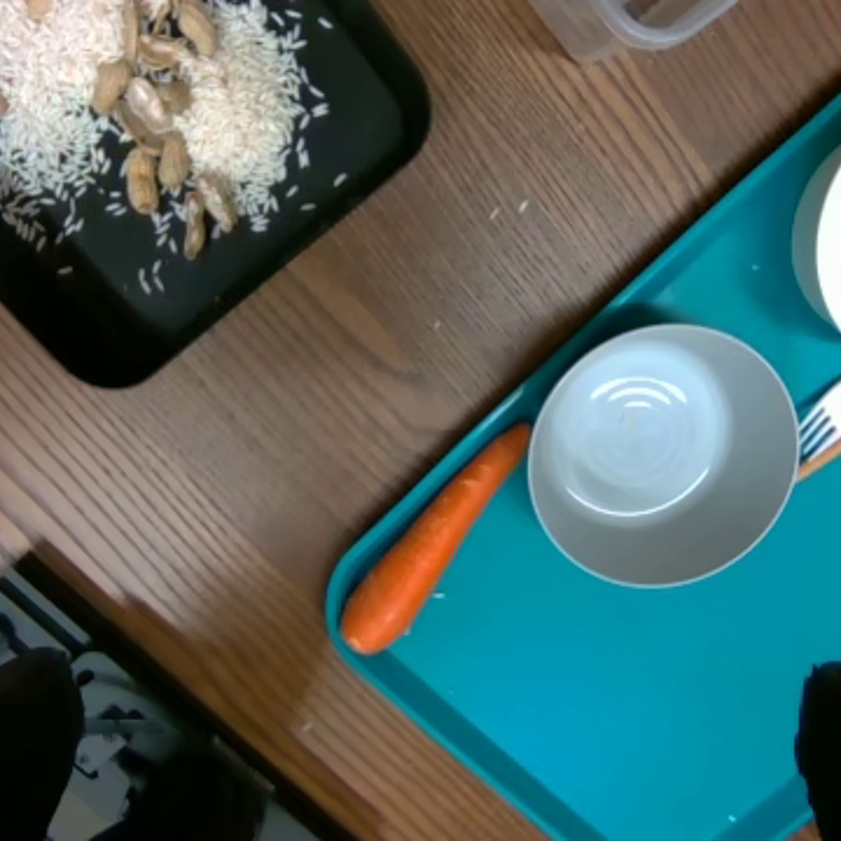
[request] left or right of the gripper, the black tray at [115, 328]?
[reply] left
[request] left or right of the gripper, the carrot at [384, 606]?
[reply] left
